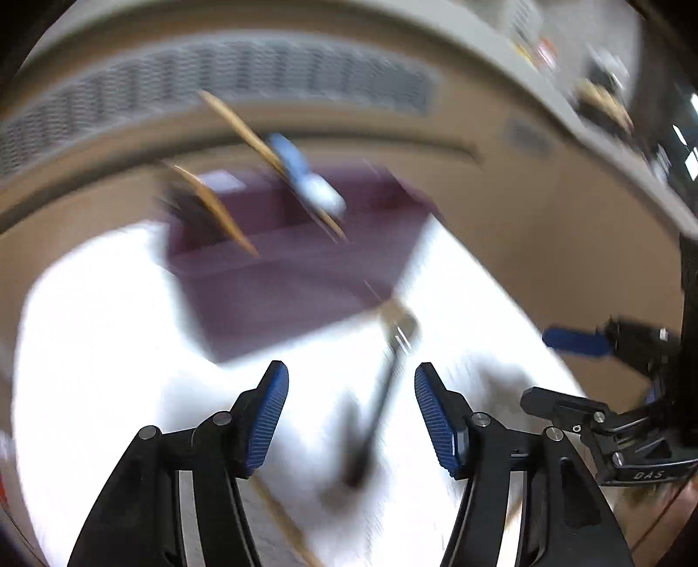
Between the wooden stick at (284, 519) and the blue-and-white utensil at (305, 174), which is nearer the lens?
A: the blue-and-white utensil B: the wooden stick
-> B
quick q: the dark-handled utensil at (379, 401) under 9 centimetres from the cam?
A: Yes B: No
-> B
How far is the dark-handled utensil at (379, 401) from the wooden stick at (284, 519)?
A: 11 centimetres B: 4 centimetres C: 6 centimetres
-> A
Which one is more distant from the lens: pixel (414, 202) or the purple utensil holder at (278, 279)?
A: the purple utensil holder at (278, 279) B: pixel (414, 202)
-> B
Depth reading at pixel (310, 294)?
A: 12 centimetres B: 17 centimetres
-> B
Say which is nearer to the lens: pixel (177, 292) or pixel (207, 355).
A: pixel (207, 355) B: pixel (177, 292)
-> A
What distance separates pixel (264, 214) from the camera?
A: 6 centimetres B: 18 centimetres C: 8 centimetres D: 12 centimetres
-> B
